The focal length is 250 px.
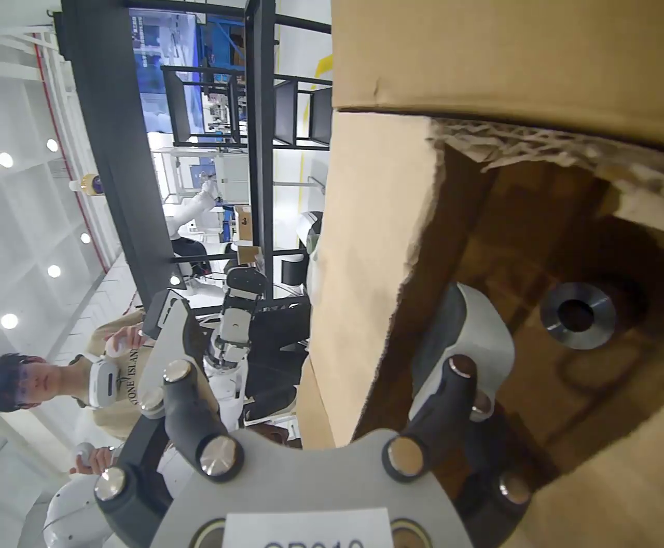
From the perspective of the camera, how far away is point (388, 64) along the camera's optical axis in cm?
9.3

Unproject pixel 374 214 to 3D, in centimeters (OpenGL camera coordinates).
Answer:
(2.3, 2.8, -12.0)

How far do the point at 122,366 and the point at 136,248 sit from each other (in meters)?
0.461

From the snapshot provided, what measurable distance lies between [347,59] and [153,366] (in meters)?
0.160

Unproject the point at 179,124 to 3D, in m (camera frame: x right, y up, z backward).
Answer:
(-0.697, 0.707, -1.147)

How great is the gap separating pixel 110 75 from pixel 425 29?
2.375ft

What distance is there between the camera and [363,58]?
0.107 m

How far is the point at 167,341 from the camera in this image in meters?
0.090

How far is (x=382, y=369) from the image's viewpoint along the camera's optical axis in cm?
12.8

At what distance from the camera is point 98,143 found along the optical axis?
0.451m

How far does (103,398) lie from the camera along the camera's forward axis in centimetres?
74.2

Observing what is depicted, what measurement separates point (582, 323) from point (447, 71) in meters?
0.150

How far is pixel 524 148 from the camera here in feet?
0.198

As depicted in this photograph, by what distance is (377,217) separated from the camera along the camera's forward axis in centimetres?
11.7

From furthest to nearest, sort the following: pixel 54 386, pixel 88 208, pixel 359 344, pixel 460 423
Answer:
1. pixel 88 208
2. pixel 54 386
3. pixel 359 344
4. pixel 460 423

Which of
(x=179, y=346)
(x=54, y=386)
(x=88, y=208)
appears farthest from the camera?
(x=88, y=208)

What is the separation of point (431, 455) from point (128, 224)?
2.276 feet

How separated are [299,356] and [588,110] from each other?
98.4 centimetres

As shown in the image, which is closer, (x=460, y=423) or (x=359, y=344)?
(x=460, y=423)

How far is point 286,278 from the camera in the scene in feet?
4.154

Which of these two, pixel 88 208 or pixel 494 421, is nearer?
pixel 494 421

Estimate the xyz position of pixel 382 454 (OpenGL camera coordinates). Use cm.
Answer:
(1.4, -4.4, -6.0)

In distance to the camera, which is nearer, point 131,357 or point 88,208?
point 131,357
